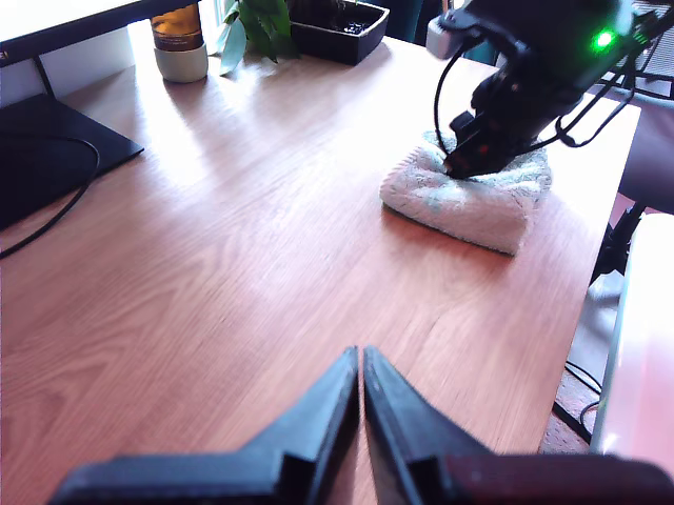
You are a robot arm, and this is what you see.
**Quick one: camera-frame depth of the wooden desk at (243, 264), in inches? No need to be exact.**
It's about 15 inches away.

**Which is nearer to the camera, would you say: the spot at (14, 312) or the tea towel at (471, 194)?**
It's the spot at (14, 312).

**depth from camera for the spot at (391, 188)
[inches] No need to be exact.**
The depth is 17 inches.

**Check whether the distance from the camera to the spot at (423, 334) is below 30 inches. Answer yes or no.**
yes

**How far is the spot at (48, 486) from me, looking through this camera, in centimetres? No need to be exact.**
Around 26 centimetres.

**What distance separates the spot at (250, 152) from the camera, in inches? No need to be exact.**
20 inches or so.

